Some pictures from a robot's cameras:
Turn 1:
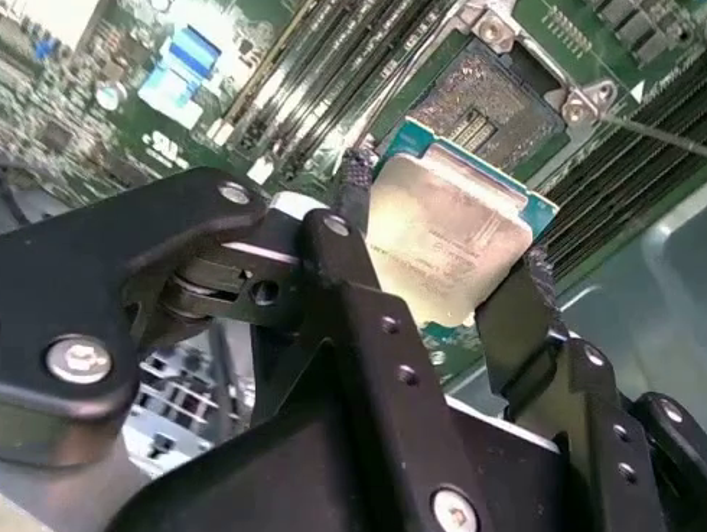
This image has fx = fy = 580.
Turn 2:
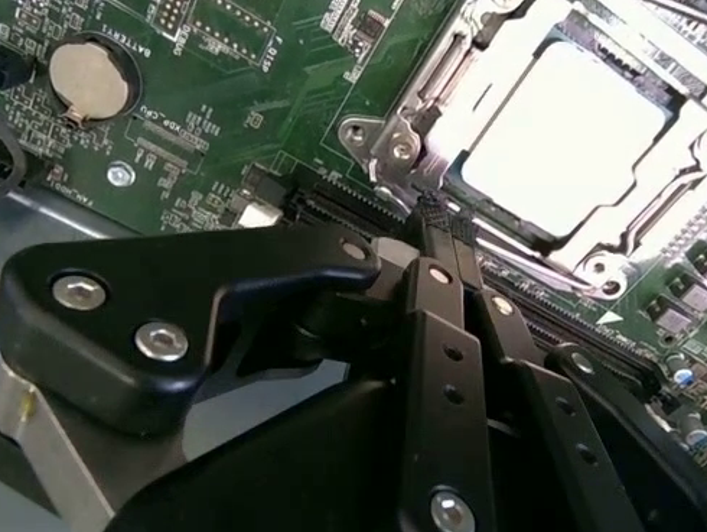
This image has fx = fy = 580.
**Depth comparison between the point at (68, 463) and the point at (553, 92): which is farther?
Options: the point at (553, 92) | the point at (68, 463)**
the point at (553, 92)

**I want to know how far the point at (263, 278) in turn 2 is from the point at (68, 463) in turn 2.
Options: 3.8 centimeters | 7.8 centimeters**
3.8 centimeters

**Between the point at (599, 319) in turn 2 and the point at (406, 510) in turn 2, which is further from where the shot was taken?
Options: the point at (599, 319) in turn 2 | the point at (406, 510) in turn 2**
the point at (599, 319) in turn 2

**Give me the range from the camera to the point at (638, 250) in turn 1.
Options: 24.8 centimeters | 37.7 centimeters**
24.8 centimeters

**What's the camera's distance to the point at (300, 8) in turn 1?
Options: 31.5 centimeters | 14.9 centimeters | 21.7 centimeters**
21.7 centimeters

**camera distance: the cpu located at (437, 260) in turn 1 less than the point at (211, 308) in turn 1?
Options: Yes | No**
No

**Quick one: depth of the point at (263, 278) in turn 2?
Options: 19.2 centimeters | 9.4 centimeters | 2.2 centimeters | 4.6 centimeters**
9.4 centimeters

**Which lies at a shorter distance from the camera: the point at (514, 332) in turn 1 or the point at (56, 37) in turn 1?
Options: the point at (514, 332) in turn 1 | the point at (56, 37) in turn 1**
the point at (514, 332) in turn 1

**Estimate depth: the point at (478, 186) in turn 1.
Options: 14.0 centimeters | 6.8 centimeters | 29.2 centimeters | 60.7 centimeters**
14.0 centimeters

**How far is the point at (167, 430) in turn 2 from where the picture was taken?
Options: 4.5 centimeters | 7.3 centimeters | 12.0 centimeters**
7.3 centimeters

